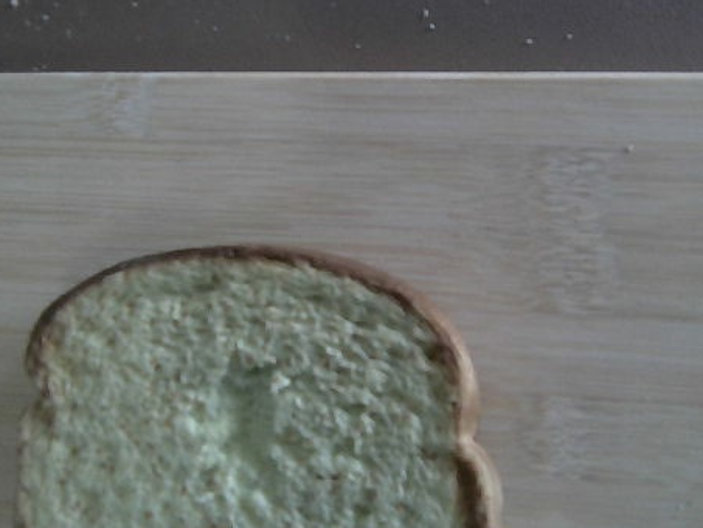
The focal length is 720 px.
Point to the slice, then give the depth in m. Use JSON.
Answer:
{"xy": [235, 451], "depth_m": 0.145}

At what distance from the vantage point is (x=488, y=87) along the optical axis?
0.476ft

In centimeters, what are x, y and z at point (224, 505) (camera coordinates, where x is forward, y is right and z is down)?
(14.5, -2.5, 4.8)

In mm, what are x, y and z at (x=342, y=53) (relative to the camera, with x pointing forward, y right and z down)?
(183, -2, -54)

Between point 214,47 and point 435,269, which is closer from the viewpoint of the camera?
point 435,269

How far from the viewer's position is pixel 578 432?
14.5cm

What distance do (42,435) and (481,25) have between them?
5.41 inches

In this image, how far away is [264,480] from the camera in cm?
14.3

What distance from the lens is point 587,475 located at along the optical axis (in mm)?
145

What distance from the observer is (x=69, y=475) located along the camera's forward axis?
0.15m

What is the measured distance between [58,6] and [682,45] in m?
0.16

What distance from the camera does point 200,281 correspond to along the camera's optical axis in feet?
0.48

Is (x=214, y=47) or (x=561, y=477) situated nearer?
(x=561, y=477)

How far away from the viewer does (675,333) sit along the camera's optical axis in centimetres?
14.1

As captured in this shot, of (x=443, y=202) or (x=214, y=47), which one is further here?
(x=214, y=47)

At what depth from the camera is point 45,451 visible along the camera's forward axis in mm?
153

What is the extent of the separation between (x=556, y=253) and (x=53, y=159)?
0.11 m

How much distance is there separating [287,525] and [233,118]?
0.278ft
